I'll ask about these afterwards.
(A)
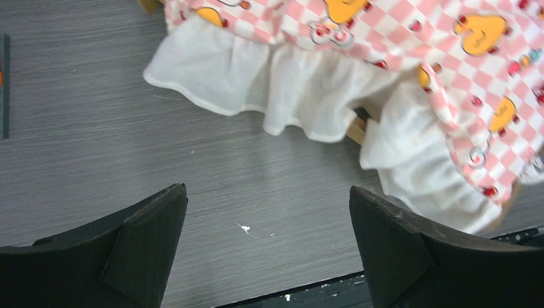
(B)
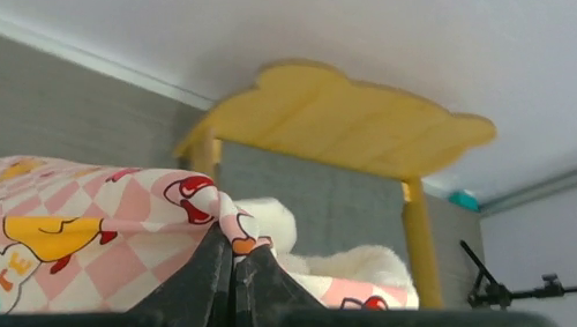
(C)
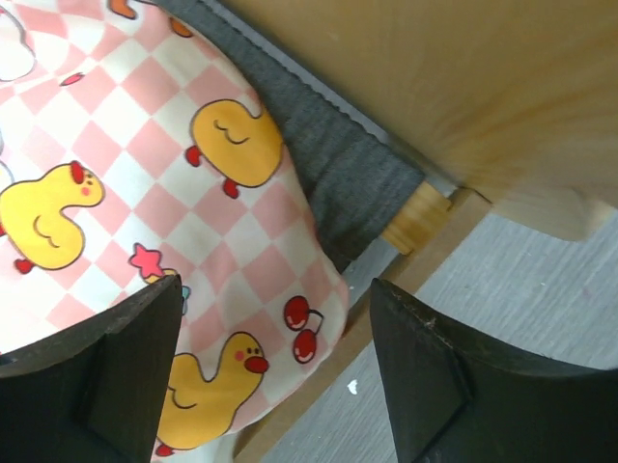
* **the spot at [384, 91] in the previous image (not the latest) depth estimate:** 58.7 cm
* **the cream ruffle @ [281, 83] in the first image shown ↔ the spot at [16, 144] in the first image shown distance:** 34.5 cm
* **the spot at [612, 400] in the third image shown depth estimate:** 4.6 cm
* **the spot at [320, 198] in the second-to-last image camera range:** 72.6 cm
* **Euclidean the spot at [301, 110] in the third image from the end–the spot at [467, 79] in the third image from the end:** 15.7 cm
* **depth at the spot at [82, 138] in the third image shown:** 14.6 cm
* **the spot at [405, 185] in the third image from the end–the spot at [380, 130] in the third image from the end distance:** 7.8 cm
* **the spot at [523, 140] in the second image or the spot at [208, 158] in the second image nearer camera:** the spot at [208, 158] in the second image
